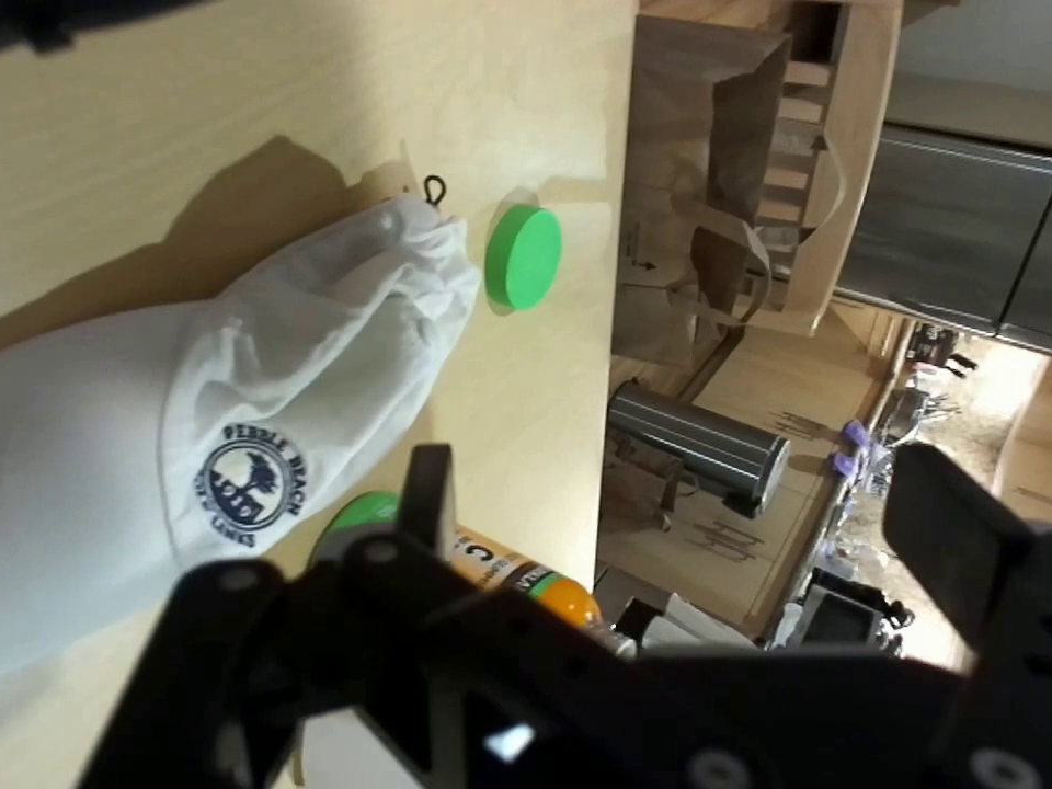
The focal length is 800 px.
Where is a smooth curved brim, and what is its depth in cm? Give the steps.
Pixel: (27, 472)
Edges: (11, 349), (115, 620)
Size in the image = sqrt((115 - 11)**2 + (620 - 349)**2) = 290 px
True size ~ 10.1 cm
Depth = focal length * true size / size in the image = 800 * 10.1 / 290 = 27.9 cm
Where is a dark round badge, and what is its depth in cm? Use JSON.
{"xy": [249, 486], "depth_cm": 31.6}
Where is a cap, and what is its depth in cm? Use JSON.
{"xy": [172, 427], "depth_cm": 28.4}
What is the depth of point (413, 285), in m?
0.360
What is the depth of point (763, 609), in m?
2.787
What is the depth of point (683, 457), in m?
2.863
